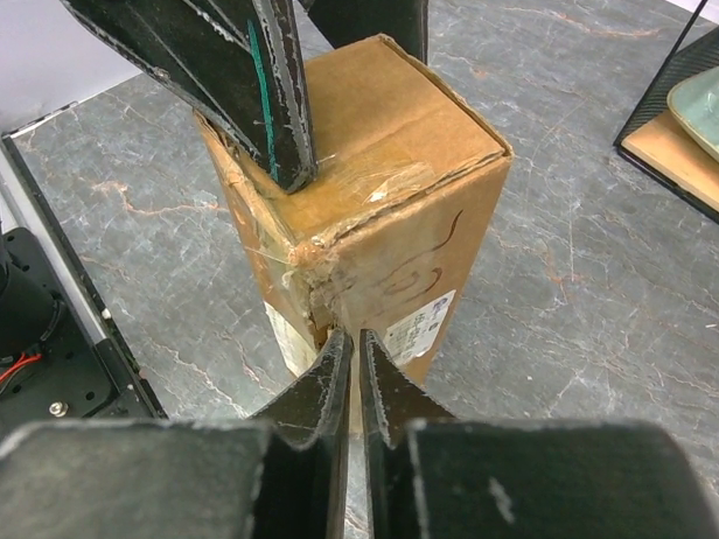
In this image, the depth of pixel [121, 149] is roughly forty-six centimetres.
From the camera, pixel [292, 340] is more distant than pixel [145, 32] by eight centimetres.
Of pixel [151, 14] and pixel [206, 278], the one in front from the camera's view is pixel [151, 14].
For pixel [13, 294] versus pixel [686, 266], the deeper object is pixel [686, 266].
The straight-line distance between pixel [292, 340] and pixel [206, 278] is twenty-one centimetres.
